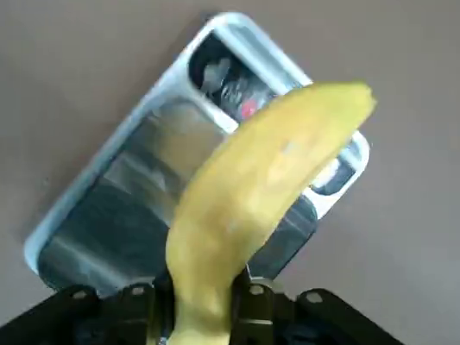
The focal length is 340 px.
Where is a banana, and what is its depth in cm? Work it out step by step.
Location: (236, 199)
Edges: (175, 323), (318, 84)
Apparent size = sqrt((318 - 175)^2 + (323 - 84)^2) = 279 px
Real size ≈ 10.0 cm
Depth = focal length * real size / apparent size = 340 * 10.0 / 279 = 12.2 cm
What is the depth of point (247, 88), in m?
0.199
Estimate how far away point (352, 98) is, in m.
0.113
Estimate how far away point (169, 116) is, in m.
0.193
